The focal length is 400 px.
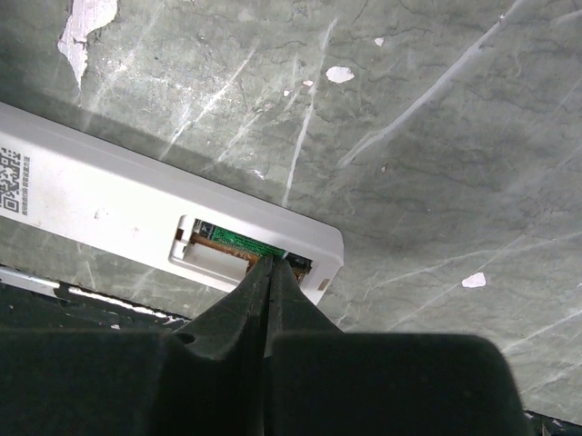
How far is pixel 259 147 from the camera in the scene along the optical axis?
0.144 meters

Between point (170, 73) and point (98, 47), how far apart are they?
2.4cm

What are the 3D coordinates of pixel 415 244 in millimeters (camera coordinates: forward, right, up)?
(162, 51, -11)

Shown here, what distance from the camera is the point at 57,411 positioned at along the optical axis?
0.029m

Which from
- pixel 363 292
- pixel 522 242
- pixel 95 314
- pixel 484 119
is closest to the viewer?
pixel 484 119

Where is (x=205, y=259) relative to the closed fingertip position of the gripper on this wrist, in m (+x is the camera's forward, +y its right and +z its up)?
(0.002, -0.026, 0.002)

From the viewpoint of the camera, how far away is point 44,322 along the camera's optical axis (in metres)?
0.206

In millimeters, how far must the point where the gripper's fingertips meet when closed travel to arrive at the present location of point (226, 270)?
19

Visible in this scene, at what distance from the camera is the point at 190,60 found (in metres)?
0.128

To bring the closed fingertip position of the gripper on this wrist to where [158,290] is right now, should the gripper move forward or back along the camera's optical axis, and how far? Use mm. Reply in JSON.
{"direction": "forward", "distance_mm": 39}

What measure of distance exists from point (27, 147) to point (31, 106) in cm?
2.4

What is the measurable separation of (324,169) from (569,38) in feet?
0.278

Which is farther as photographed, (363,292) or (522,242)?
(363,292)

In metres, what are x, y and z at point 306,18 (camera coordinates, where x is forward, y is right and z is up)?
(0.119, 0.004, 0.061)

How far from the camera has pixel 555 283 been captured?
168 millimetres

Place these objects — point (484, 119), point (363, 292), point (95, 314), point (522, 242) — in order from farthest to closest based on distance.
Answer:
point (95, 314), point (363, 292), point (522, 242), point (484, 119)

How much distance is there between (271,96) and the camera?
0.436ft

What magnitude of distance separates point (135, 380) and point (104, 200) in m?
0.119

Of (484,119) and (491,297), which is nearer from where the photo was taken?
(484,119)

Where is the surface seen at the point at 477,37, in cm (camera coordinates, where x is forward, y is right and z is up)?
(11.9, 5.6, 5.5)

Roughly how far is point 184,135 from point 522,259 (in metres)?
0.144

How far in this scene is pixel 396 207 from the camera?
153mm

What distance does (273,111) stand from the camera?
13.6 cm

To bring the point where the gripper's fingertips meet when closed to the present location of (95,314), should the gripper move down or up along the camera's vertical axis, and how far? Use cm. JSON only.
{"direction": "down", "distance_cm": 3.2}

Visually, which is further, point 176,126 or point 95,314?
point 95,314

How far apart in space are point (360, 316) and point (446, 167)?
82 mm

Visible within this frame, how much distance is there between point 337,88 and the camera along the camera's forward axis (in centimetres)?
13.0
